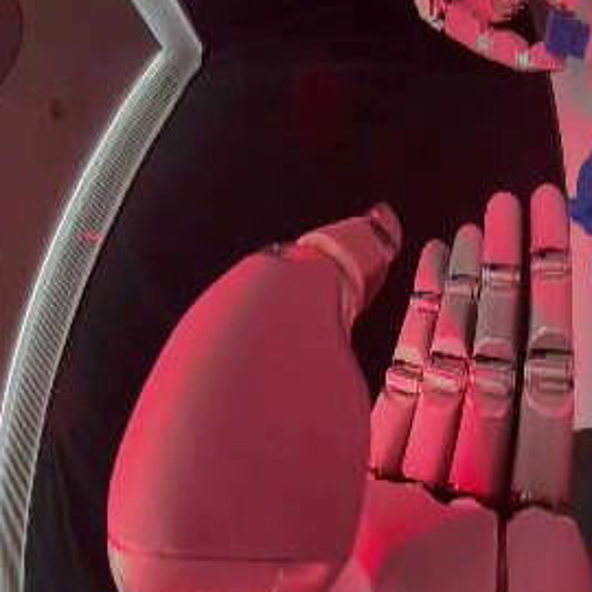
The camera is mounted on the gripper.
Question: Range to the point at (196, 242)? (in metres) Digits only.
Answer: 0.825

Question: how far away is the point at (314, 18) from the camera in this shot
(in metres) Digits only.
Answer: 0.965

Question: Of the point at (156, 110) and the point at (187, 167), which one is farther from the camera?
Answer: point at (156, 110)

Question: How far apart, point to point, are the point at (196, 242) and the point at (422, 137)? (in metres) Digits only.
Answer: 0.627

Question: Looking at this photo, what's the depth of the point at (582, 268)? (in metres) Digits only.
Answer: 0.169

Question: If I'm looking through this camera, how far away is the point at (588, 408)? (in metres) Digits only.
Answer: 0.137

